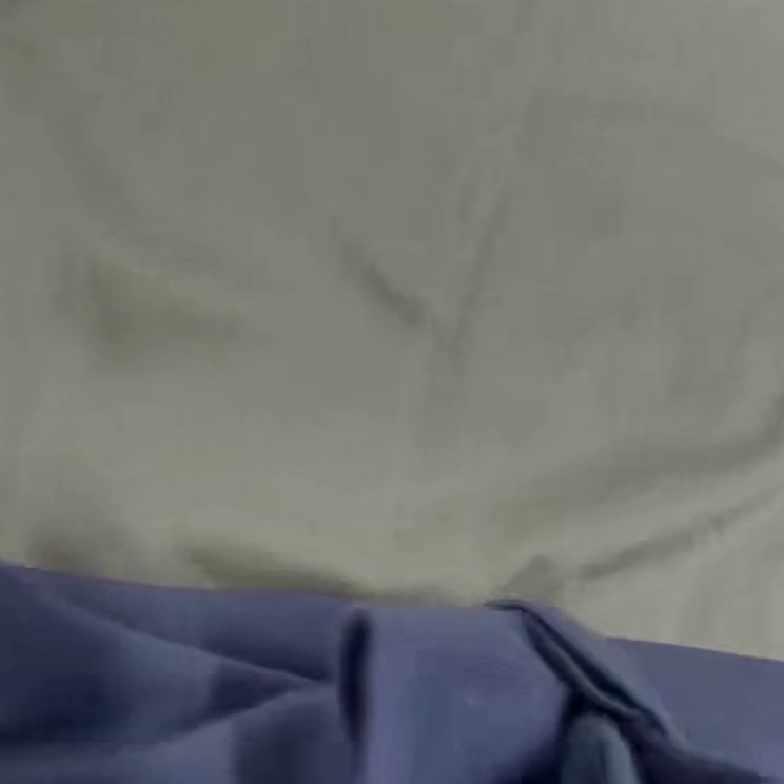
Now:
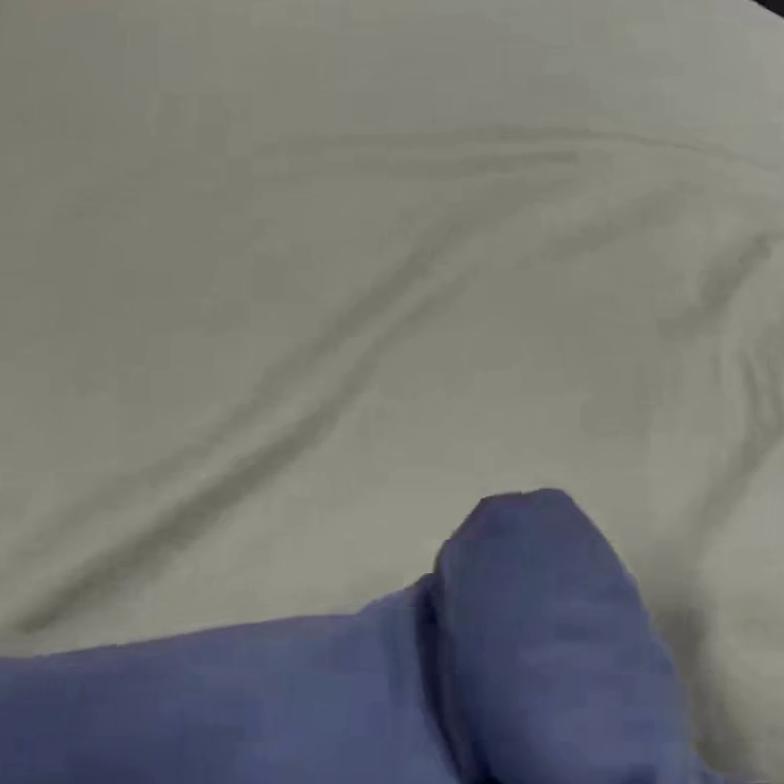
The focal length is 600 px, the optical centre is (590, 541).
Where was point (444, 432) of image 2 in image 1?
out of view
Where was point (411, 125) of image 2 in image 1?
out of view
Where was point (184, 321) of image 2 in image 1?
[720, 315]
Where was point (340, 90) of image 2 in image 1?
[781, 125]
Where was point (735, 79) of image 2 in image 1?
out of view
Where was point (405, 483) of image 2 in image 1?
out of view
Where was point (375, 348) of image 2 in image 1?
out of view
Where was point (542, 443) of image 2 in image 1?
out of view
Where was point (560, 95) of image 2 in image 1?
out of view
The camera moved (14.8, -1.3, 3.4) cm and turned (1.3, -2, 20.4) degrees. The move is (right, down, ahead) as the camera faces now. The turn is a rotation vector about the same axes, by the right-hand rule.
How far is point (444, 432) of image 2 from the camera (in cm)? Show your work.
In image 1: out of view, so can't triangulate
Depth by eye: about 17.9 cm
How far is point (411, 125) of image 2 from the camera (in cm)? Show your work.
In image 1: out of view, so can't triangulate
Depth by eye: about 22.7 cm
